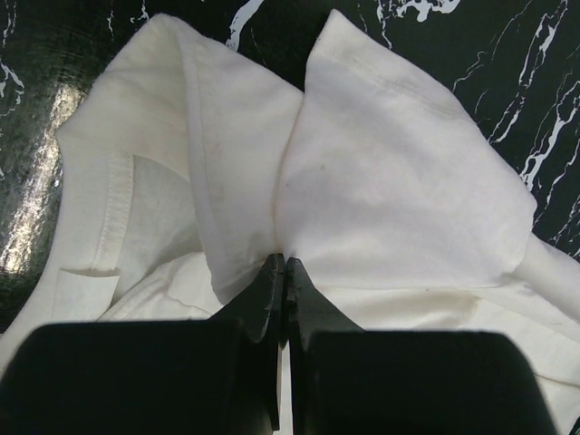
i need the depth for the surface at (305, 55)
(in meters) 0.180
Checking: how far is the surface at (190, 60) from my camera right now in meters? 0.149
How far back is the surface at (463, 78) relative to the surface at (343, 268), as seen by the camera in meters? 0.032
